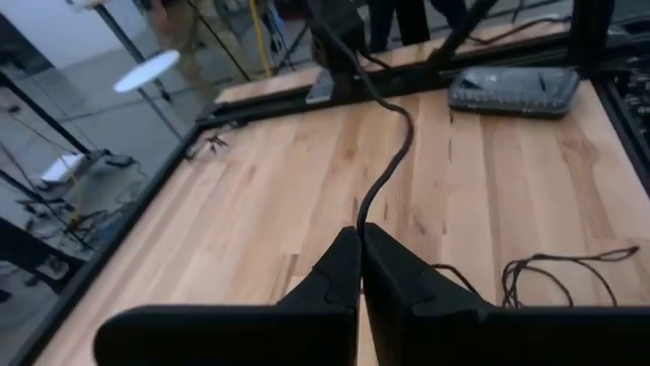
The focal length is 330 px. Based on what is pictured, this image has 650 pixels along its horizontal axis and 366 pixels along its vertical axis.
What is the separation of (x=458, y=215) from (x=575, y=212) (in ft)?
0.365

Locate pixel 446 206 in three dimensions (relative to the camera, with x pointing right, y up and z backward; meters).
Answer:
(0.141, -0.025, -0.391)

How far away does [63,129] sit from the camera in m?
2.601

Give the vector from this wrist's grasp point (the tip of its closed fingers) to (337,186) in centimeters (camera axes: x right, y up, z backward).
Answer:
(0.4, 1.8, -37.1)

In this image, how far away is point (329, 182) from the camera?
0.494 m

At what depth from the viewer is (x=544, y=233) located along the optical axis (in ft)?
1.072

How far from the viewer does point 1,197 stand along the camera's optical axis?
2.500 m

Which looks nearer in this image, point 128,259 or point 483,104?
point 483,104

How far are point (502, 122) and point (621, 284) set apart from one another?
0.812 ft

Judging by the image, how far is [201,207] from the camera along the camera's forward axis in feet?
1.842

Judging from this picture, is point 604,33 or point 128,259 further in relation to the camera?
point 128,259

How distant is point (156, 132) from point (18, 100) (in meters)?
0.896

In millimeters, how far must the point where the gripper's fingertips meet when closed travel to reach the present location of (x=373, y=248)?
23

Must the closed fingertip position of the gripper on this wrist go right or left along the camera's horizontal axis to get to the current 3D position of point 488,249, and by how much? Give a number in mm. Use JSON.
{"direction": "right", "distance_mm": 155}

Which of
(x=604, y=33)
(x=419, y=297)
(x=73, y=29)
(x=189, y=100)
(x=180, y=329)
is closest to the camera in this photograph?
(x=180, y=329)

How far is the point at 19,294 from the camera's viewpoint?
1.961 m

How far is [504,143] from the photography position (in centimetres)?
42.5

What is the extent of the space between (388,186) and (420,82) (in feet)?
0.735

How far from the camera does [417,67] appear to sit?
581mm

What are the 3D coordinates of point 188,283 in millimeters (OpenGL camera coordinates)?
(-192, -134, -451)

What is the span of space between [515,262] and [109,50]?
6163 millimetres

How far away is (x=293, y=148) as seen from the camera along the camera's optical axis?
1.931 feet

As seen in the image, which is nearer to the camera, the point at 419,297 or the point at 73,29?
the point at 419,297

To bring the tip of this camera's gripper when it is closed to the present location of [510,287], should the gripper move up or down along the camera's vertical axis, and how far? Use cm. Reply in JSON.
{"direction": "down", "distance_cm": 7.5}

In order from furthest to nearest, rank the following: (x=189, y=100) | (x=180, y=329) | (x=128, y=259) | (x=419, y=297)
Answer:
1. (x=189, y=100)
2. (x=128, y=259)
3. (x=419, y=297)
4. (x=180, y=329)

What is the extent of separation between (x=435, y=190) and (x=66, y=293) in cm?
57.4

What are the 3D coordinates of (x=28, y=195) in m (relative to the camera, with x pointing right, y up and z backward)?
(-2.271, -0.073, -2.475)
